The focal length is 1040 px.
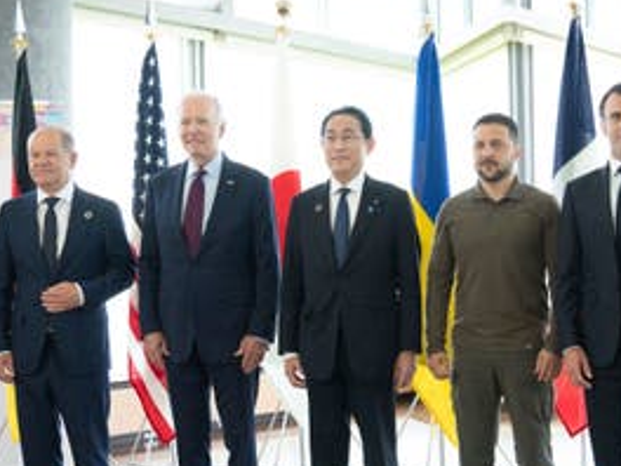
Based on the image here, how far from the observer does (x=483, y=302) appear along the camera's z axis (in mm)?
3330

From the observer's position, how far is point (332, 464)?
3567mm

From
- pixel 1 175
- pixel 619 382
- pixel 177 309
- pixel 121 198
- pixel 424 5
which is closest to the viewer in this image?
pixel 619 382

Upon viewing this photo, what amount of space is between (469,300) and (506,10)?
186 inches

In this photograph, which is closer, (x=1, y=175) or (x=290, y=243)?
(x=290, y=243)

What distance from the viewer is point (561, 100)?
4.57m

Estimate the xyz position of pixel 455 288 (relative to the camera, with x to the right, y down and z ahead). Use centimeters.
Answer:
(50, 19, 356)

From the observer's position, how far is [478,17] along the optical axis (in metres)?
8.67

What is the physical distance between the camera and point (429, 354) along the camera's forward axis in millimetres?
3470

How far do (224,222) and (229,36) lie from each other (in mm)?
4345

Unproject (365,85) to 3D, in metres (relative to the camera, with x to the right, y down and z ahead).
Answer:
(0.47, -1.22, 8.80)

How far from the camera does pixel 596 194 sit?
318 cm

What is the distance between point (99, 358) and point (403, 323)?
114cm

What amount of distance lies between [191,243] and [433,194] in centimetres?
139

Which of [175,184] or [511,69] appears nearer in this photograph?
[175,184]

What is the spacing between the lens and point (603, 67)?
26.8ft

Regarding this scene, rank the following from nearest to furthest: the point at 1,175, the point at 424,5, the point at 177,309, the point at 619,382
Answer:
the point at 619,382
the point at 177,309
the point at 1,175
the point at 424,5

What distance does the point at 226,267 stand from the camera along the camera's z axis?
370 centimetres

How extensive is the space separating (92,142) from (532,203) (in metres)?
4.55

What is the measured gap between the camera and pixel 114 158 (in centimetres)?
746

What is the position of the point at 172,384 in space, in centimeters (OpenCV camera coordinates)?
(-48, 54, 378)

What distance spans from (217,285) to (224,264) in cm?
8

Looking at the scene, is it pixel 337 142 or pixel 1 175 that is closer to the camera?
pixel 337 142
